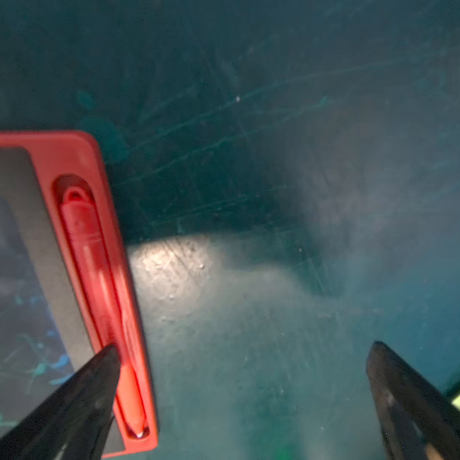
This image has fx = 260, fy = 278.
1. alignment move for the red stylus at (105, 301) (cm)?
Left by 4.6cm and up by 2.4cm.
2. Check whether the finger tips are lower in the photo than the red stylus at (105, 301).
Yes.
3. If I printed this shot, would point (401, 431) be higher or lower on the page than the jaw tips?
Lower.
